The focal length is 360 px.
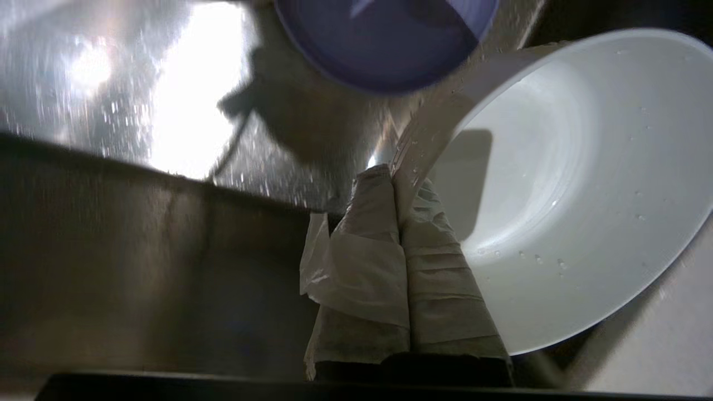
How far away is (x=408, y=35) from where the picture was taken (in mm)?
325

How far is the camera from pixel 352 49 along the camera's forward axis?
0.316m

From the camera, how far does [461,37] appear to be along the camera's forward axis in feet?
1.096

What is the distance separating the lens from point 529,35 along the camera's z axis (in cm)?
35.6

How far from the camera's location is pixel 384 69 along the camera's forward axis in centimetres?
32.6

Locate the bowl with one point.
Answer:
(556, 184)
